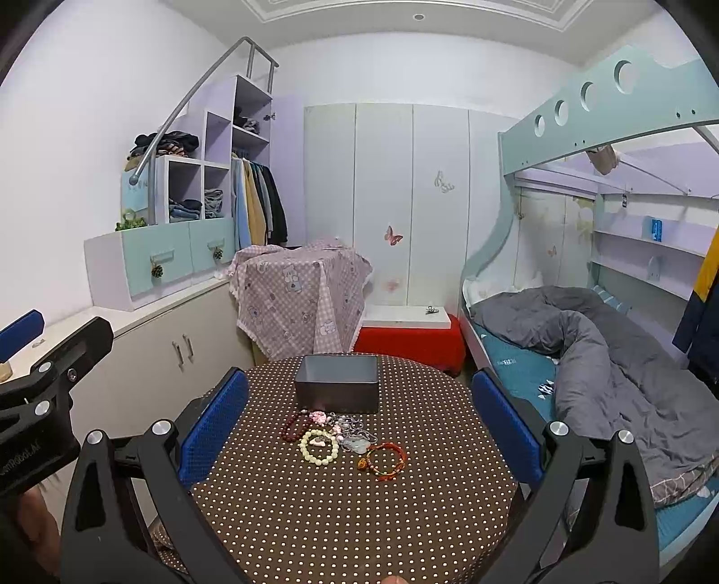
Say which is nearer to the lens: the dark box @ (337, 390) or the round dotted table @ (342, 508). -> round dotted table
Looking at this photo, what's the depth of point (346, 514) in centimetres? -> 26
Point (470, 298) — depth in centimetres? -> 171
point (379, 127) or point (541, 114) nearer to camera -> point (541, 114)
i need the depth for point (371, 83)
I need it in centimetres. -> 159
Check: point (444, 91) nearer than 74 cm to camera? -> no
How far from the dark box @ (337, 390) is point (357, 55) in centimetres? -> 224
Judging from the image, how far is point (470, 298) from the round dotted table @ (342, 508) in centimetres? -> 164
